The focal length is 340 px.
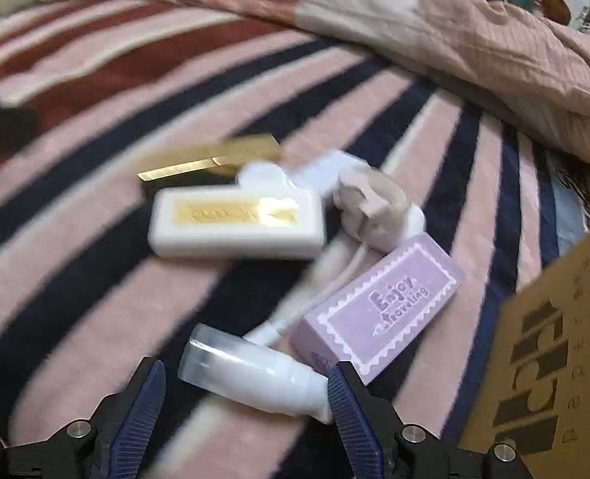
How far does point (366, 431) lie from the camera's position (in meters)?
0.065

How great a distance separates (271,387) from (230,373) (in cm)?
1.4

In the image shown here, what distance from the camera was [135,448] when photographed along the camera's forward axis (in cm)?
6.5

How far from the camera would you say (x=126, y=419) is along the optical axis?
6.4 cm

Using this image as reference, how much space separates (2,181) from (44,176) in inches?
1.16

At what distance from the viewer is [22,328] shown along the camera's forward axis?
0.093 meters

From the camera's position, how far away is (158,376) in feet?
0.285

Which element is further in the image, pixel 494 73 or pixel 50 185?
pixel 494 73

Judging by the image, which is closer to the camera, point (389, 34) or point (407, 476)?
point (407, 476)

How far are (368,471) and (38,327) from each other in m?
0.121

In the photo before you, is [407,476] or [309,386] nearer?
[407,476]

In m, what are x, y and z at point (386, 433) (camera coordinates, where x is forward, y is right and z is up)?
(0.064, 0.022, -0.042)

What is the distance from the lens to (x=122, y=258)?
0.122 meters

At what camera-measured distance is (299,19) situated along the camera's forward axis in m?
0.302

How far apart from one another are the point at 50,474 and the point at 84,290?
0.269 feet

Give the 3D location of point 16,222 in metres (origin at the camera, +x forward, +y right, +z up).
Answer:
(0.118, -0.129, 0.013)

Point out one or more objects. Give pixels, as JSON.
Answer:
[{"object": "purple box", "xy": [385, 313]}, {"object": "white spray bottle", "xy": [254, 375]}, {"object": "gold label", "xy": [229, 212]}, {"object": "gold bar box", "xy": [211, 161]}, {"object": "tape roll", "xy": [374, 207]}]

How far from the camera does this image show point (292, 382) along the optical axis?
0.096m
